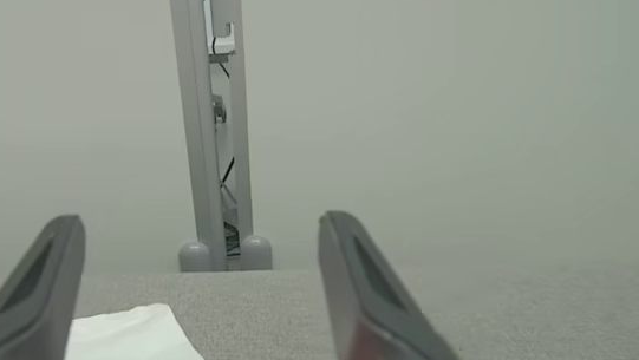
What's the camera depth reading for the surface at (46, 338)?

79mm.

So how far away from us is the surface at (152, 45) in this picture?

622mm.

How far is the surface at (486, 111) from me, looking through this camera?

692mm.

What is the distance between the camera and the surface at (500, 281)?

417mm.

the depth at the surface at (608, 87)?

694mm.

